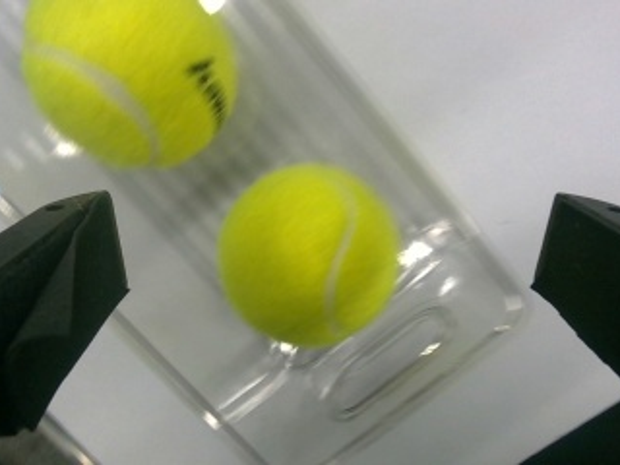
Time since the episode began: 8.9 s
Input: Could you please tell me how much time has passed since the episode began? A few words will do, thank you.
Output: 8.9 seconds
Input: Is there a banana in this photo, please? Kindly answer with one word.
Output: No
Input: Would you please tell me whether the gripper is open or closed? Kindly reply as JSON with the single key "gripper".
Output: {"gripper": "open"}
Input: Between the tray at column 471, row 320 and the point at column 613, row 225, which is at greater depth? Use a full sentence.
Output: The tray at column 471, row 320 is the more distant one.
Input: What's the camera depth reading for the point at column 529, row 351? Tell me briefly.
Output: Roughly 21.0 centimetres from the viewpoint.
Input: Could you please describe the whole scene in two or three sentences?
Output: Two bright yellow-green tennis balls sit in a clear plastic tray on a pale surface. One of the balls has dark lettering on it and is partly cut off by the top of the photo. Dark gripper fingers are visible at the left and right edges.
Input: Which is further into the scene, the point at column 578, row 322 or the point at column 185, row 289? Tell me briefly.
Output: The point at column 185, row 289 is further.
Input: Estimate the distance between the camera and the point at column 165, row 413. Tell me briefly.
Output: Roughly 21.5 centimetres.
